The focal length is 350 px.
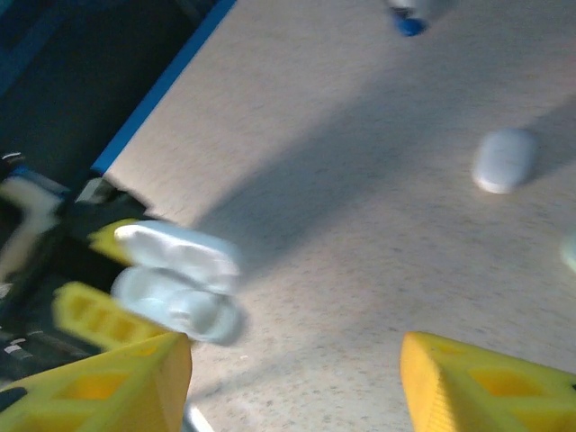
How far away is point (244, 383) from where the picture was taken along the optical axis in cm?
35.6

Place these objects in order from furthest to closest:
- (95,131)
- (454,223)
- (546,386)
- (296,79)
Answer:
(95,131)
(296,79)
(454,223)
(546,386)

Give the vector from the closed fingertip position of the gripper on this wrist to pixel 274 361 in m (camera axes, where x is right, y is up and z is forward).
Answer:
(-0.016, -0.107, 0.259)

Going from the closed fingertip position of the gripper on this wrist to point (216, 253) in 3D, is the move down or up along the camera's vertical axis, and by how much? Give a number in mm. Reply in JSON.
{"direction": "up", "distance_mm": 22}

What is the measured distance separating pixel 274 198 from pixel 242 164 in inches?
3.26

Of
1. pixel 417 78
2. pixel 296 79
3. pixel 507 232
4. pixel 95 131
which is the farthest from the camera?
pixel 95 131

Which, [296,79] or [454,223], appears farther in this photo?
[296,79]

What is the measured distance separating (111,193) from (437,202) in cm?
28.6

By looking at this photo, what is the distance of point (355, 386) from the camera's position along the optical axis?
12.20 inches

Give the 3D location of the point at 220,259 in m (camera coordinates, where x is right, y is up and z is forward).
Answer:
(-0.027, -0.016, 0.137)

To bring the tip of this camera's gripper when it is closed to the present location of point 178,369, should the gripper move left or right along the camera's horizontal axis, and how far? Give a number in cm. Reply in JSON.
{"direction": "left", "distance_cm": 2.8}

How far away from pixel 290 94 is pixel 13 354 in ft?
1.426

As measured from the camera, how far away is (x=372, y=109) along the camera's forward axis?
424 mm

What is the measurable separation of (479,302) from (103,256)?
11.16 inches

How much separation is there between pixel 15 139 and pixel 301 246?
0.537 m

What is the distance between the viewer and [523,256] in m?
0.292

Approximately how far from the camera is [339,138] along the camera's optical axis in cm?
42.9

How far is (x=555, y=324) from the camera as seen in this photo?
265 mm

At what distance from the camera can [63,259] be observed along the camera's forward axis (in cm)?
17.2

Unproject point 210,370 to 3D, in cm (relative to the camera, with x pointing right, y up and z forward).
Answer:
(-8.6, -16.3, 38.0)

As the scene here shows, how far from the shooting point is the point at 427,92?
1.309 feet

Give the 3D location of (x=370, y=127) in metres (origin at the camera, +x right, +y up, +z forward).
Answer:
(0.096, 0.109, 0.415)

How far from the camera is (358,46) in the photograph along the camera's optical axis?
0.477 m

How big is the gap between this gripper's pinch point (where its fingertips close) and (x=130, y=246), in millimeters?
98

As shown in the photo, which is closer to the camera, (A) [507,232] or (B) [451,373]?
(B) [451,373]

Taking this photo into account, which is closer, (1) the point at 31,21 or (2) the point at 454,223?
(2) the point at 454,223

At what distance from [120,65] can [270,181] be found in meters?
0.425
